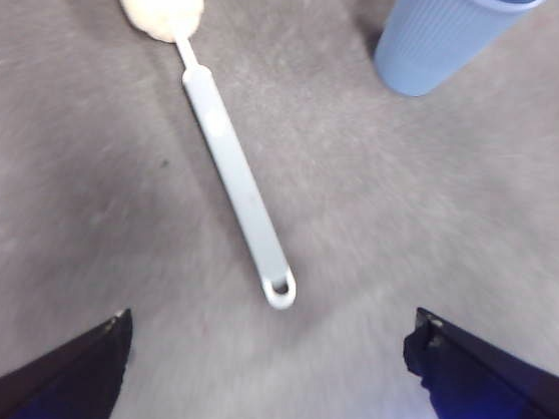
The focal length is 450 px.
Tell me if the brush located at [230, 172] is further right than the fingers. True or false?
False
If the gripper were to line up with the cup located at [446, 37], would it shift left or right?
Right
How far ahead of the fingertips, along the gripper's axis, is the cup located at [446, 37]? (Unit: cm)
Approx. 20.5 centimetres
If the end effector travels 30 centimetres straight along where it's pointed, does it stop short of the brush located at [230, 172]? True or false?
False
